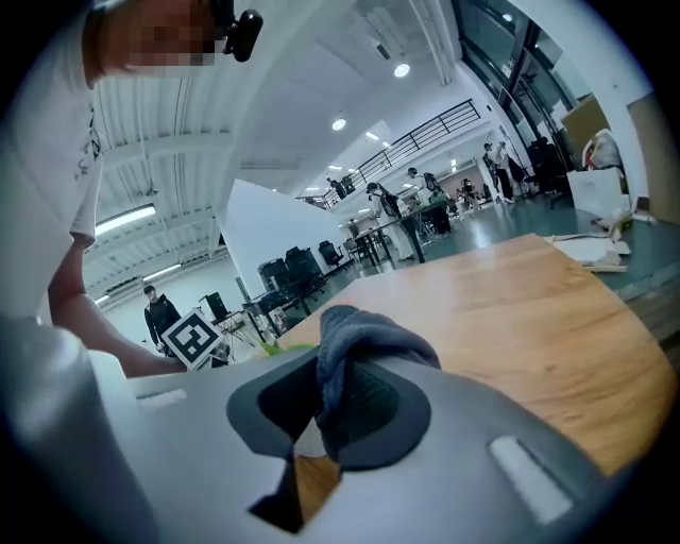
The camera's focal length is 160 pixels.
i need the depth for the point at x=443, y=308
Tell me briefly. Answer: 0.38 metres from the camera.
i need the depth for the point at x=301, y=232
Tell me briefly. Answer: 4.67 metres from the camera.
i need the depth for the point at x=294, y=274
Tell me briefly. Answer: 3.24 metres from the camera.
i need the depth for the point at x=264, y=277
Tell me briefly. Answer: 3.23 metres from the camera.
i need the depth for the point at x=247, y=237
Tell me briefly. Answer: 3.25 metres from the camera.
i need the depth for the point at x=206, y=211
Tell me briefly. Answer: 2.82 metres from the camera.
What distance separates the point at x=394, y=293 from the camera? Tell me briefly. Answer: Somewhere near 0.63 metres.
